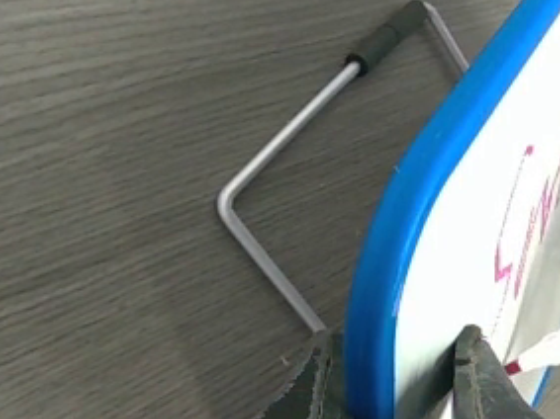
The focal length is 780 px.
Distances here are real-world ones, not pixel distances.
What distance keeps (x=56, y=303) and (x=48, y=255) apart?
0.043 feet

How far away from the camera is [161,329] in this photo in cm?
24.2

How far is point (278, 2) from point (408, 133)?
0.251ft

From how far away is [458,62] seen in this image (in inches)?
13.96

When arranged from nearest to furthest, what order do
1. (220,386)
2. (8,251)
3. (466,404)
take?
(466,404)
(8,251)
(220,386)

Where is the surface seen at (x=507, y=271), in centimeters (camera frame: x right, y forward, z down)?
(4.9, 16.2, 1.3)

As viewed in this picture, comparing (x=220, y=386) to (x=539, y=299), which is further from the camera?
(x=220, y=386)

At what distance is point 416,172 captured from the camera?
100 mm

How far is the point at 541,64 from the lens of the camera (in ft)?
0.425

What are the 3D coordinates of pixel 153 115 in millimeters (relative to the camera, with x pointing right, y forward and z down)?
(-38, 255, -29)

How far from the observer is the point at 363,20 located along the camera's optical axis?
32.3cm

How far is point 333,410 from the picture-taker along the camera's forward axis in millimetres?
102

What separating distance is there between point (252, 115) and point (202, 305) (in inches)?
2.74

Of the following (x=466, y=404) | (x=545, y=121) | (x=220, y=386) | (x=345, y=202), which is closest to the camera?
(x=466, y=404)

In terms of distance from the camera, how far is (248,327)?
260 millimetres

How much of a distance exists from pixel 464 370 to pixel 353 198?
0.186 metres

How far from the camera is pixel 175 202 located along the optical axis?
9.98 inches

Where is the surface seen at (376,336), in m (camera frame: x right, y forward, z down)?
(0.013, 0.100, 0.017)

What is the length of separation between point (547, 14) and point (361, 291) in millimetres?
60

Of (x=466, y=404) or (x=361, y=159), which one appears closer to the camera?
(x=466, y=404)

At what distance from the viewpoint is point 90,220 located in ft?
0.773

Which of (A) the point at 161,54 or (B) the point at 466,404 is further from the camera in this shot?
(A) the point at 161,54
